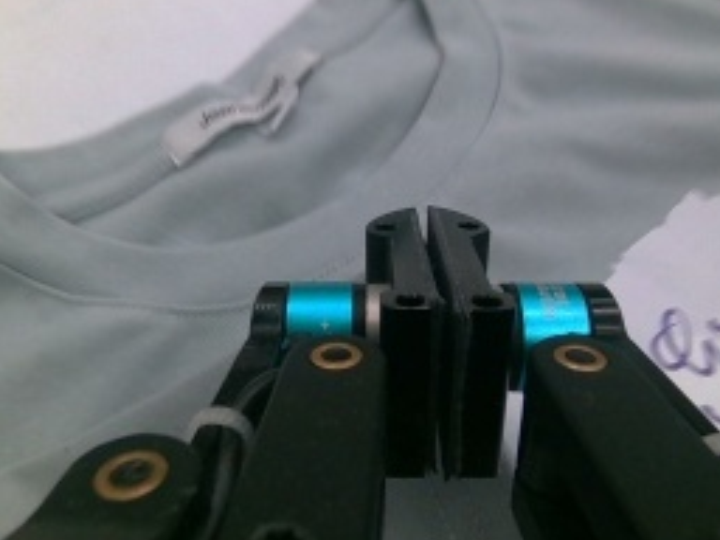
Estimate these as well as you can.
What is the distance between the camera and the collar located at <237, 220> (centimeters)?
16.1 cm

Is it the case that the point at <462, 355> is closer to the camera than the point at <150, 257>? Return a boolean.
true

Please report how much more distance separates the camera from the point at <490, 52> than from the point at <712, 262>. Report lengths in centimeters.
3.1 cm

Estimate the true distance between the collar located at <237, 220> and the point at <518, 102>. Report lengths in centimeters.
9.1 cm

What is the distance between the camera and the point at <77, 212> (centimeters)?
16.2 cm

